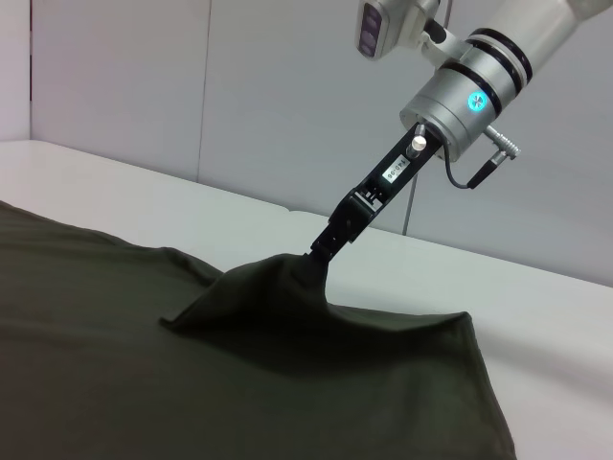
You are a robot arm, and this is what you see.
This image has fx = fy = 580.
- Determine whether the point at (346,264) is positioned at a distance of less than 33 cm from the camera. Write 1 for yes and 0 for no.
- 0
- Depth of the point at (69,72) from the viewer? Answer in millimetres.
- Maybe 1042 mm.
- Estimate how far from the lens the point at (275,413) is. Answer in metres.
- It's about 0.395 m away.
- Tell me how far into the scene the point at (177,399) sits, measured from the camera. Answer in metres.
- I'd estimate 0.396 m.
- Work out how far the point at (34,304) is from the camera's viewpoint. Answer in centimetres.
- About 50.2 cm from the camera.
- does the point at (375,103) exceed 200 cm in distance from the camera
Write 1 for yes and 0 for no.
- 0
